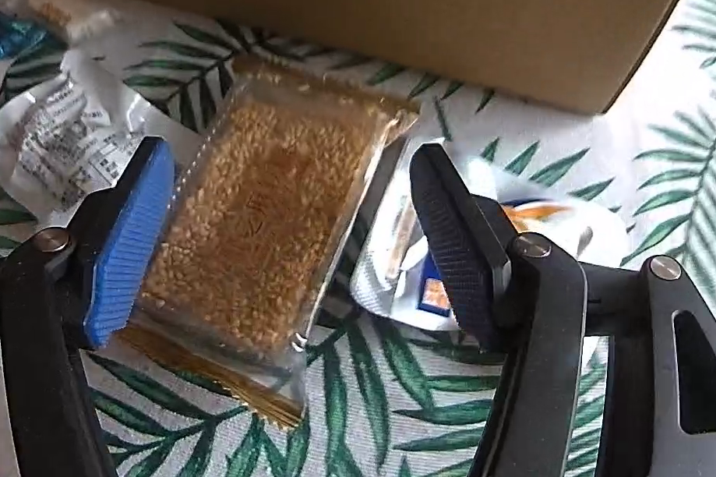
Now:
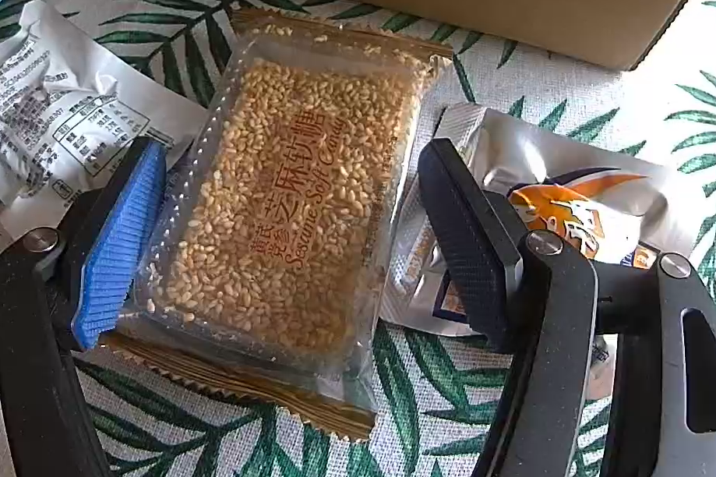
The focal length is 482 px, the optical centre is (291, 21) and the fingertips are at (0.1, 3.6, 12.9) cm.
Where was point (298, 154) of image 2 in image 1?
[269, 182]
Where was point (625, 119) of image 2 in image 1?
[594, 159]
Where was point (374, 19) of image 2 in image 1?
[363, 70]
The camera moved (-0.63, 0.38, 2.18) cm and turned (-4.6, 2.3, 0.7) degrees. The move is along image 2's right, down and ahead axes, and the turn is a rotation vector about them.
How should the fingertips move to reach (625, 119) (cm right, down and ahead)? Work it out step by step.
Match in image 1: (594, 159)
Lens distortion: too large to triangulate
Estimated depth ~ 12.5 cm
Right of the camera ~ 10.7 cm
Down from the camera ~ 3.1 cm
From the fingertips = (right, down, depth) - fingertips = (10.7, 3.1, 12.5) - (0.1, 3.6, 12.9) = (10.6, -0.5, -0.4) cm
Between the fingers? no
